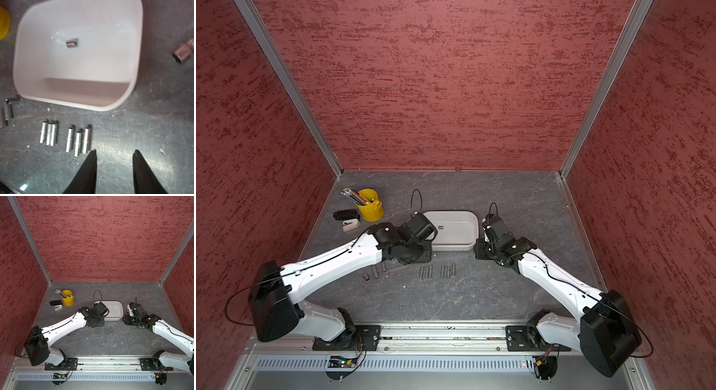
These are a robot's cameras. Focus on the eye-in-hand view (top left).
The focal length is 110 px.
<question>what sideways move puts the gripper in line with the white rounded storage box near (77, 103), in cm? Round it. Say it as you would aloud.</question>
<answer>five centimetres left</answer>
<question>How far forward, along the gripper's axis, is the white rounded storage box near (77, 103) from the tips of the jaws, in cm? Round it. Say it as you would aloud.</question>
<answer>seven centimetres</answer>
